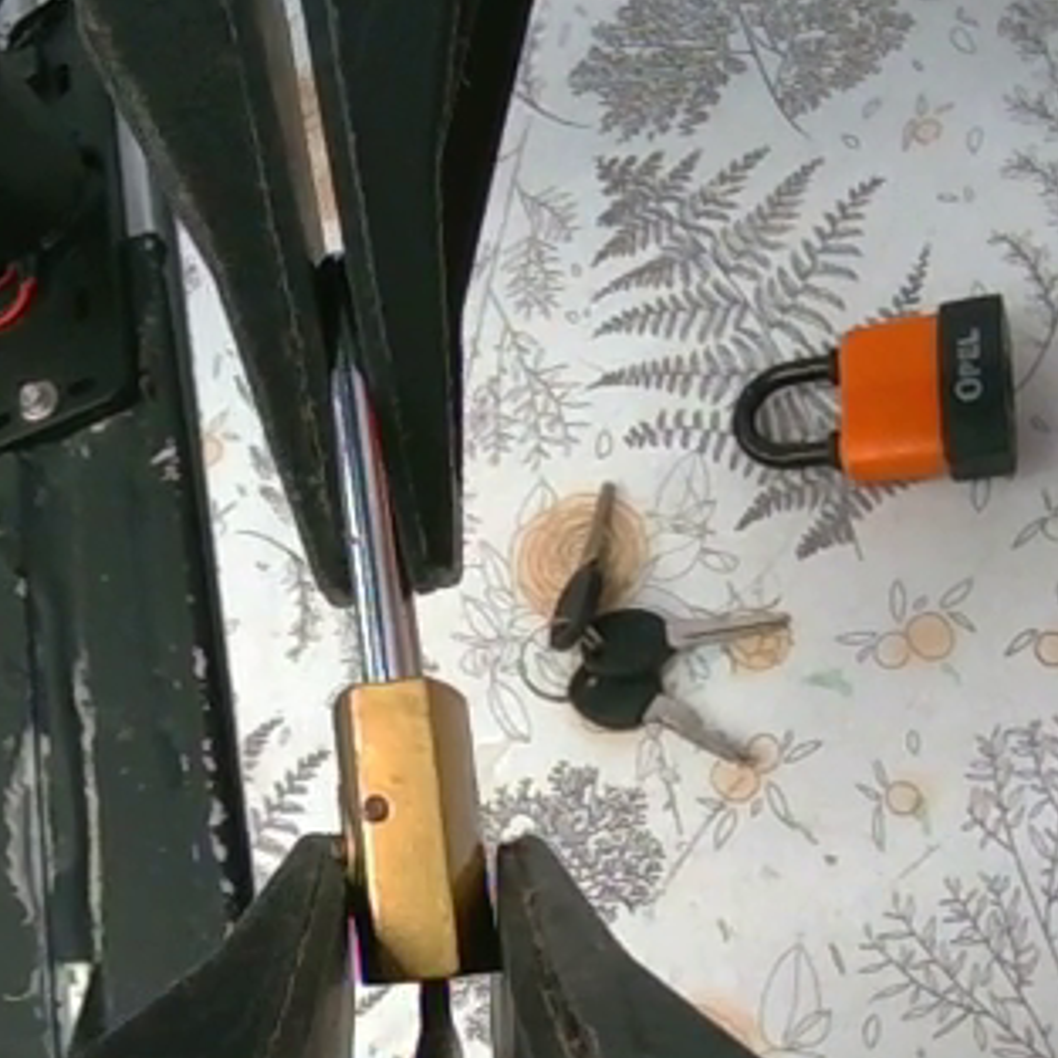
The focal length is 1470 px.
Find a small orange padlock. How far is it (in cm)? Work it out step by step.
Pixel: (914, 366)
Endpoints: (736, 400), (1013, 386)
Size in the image = √((1013 − 736)² + (400 − 386)²) = 277 px
Real size ≈ 7.3 cm
Distance = focal length × real size / size in the image = 1470 × 7.3 / 277 = 38.7 cm
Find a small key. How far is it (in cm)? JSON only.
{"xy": [586, 586], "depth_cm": 39.7}
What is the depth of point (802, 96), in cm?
44.0
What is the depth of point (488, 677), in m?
0.415
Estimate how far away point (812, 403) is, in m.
0.404
